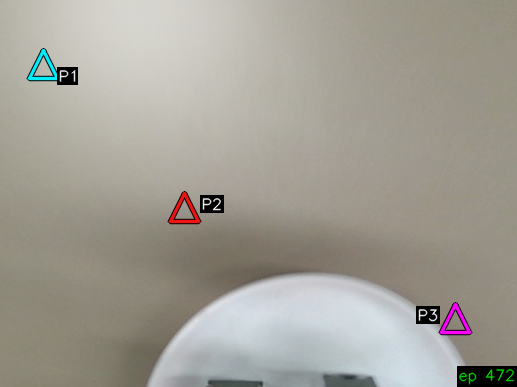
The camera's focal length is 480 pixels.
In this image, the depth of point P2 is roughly 265mm.
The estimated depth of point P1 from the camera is 264mm.
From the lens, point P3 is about 265mm away.
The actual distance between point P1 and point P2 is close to 107mm.
